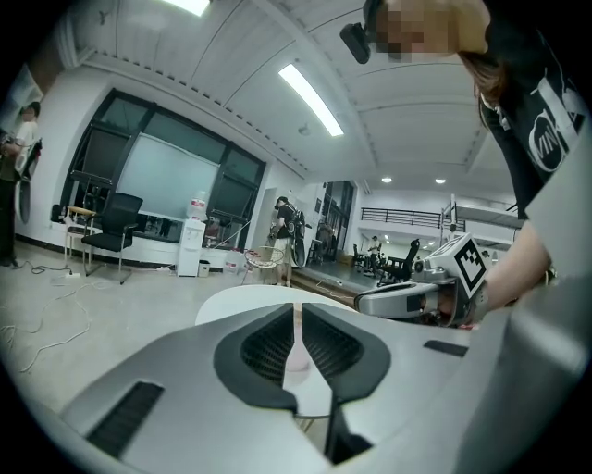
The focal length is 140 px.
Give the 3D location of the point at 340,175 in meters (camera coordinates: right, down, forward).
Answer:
(1.082, -1.457, 3.132)

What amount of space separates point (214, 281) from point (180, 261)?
563mm

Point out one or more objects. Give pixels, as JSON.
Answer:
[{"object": "container", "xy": [296, 356]}]

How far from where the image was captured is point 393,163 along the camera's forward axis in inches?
93.14

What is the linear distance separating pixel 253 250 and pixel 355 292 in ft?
6.683

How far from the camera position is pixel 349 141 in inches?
85.36

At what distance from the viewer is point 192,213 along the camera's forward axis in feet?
5.652

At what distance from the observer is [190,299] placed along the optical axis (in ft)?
3.977

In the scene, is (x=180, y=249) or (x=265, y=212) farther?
(x=265, y=212)

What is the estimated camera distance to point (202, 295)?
1375mm

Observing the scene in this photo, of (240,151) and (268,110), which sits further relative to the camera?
(240,151)

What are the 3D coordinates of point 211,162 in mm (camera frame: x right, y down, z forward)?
(-1600, -1384, 2223)

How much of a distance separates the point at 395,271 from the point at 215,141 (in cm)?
446.7

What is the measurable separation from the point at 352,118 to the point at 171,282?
320.3 cm

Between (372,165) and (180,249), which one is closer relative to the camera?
(180,249)

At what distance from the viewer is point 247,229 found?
2910 mm

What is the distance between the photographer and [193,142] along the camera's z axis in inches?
75.18

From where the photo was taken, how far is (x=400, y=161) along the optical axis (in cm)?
222.1
